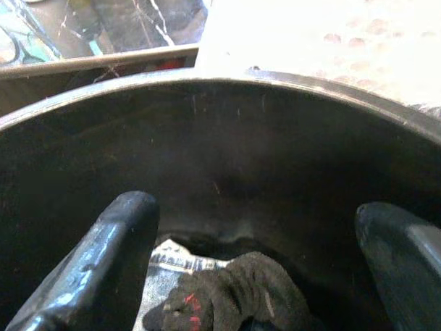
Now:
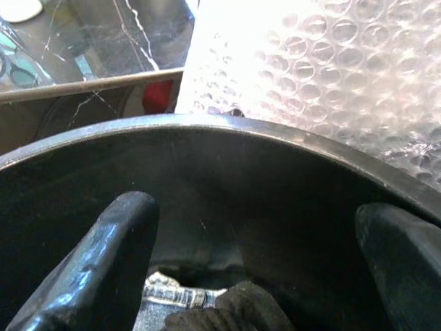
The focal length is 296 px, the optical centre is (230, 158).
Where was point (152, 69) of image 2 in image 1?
[167, 45]
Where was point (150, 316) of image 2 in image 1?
[161, 281]
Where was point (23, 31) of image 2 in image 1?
[40, 10]
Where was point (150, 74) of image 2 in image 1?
[165, 50]
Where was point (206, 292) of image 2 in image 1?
[216, 262]
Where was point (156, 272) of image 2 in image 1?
[168, 240]
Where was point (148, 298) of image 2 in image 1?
[160, 264]
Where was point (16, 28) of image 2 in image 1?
[33, 7]
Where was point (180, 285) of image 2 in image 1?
[191, 254]
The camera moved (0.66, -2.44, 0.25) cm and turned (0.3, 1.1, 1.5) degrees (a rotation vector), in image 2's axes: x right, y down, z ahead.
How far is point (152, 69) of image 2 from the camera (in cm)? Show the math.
In image 1: (167, 45)
Lens distortion: small
Without the rotation = (167, 45) rotated by (-0.3, -1.1, -1.5) degrees = (158, 48)
Parallax in y = 48 − 69 = -21 px
Pixels from centre = 48 − 158 = -110 px
Depth = (focal length × move down − pixels from centre × move ahead) ÷ parallax = (296 × (-2.44) − (-110) × 0.25) ÷ (-21) = (-722.24 − (-27.5)) ÷ (-21) = -694.74 ÷ (-21) = 33.1 cm
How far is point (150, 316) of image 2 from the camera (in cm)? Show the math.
In image 1: (161, 281)
Lens distortion: small
Without the rotation = (161, 281) rotated by (-0.3, -1.1, -1.5) degrees = (158, 285)
Parallax in y = 285 − 316 = -31 px
Pixels from centre = 285 − 158 = 127 px
Depth = (focal length × move down − pixels from centre × move ahead) ÷ parallax = (296 × (-2.44) − 127 × 0.25) ÷ (-31) = (-722.24 − 31.75) ÷ (-31) = -753.99 ÷ (-31) = 24.3 cm
